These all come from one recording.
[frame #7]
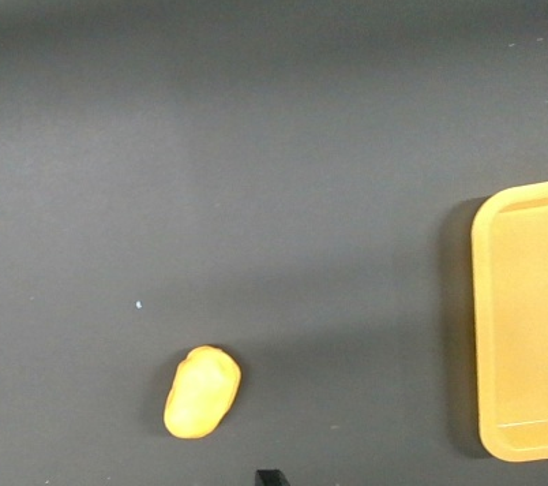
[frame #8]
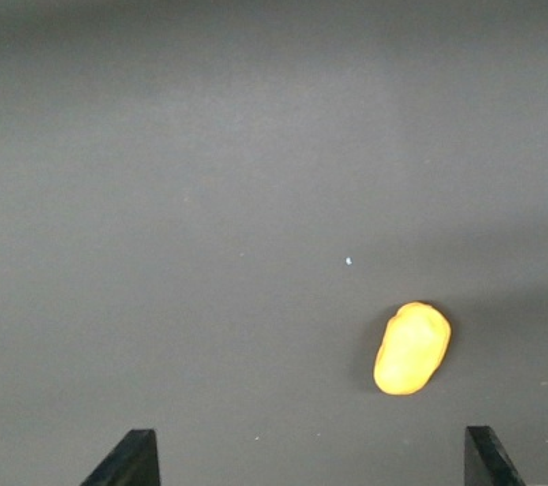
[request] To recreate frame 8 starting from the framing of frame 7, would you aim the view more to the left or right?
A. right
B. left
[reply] B
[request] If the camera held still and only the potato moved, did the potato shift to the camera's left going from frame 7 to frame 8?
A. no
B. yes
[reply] A
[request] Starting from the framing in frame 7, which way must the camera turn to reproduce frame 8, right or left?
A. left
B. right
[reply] A
